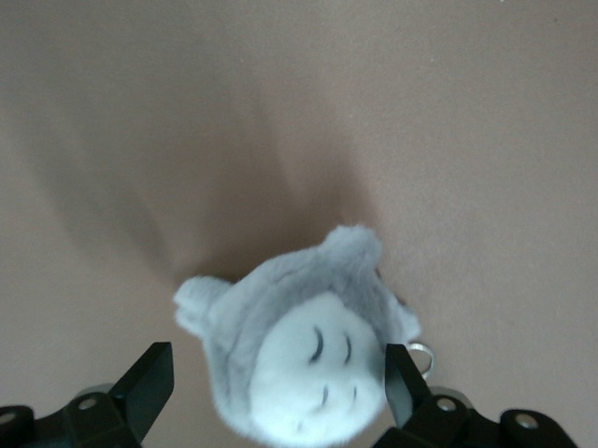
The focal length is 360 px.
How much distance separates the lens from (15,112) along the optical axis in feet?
0.564

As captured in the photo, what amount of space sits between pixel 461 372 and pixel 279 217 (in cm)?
13.6

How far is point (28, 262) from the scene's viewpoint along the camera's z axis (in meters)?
0.196

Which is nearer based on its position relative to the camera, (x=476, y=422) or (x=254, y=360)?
(x=476, y=422)

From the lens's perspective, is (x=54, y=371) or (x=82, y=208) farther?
(x=54, y=371)

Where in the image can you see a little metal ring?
[420,355]

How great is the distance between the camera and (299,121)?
0.168m

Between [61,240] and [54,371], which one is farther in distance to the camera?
[54,371]

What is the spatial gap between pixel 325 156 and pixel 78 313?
0.539ft

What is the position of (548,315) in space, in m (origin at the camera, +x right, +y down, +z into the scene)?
(0.132, 0.047, 0.192)

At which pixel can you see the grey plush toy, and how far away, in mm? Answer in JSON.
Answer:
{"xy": [299, 350], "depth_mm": 135}

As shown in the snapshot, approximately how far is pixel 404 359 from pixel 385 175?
84 mm

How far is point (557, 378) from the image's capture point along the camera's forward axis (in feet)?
0.668

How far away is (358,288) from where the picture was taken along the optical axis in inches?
5.96

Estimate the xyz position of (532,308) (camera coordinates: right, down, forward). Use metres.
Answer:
(0.123, 0.043, 0.191)

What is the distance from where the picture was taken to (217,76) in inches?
6.43

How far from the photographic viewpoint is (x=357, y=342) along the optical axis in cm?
14.1

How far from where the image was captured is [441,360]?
0.666 feet

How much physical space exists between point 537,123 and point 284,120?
116mm
